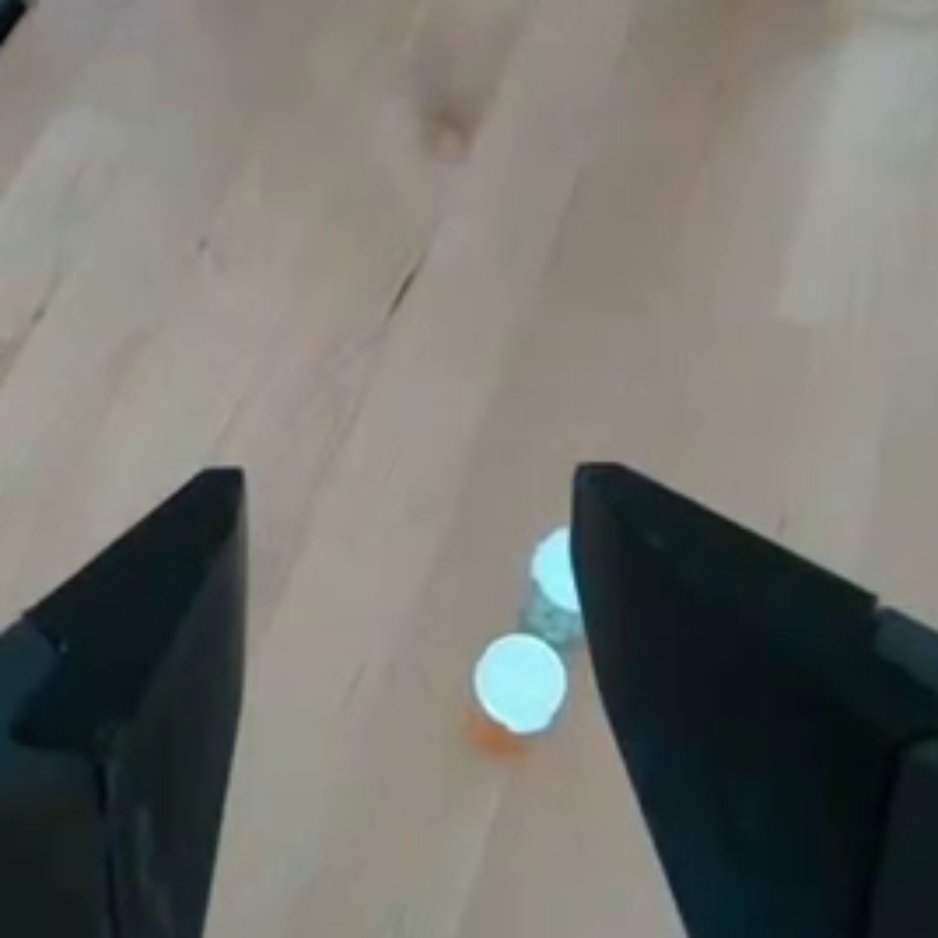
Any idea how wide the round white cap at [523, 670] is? 2.7 centimeters
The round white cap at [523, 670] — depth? 33.2 centimeters
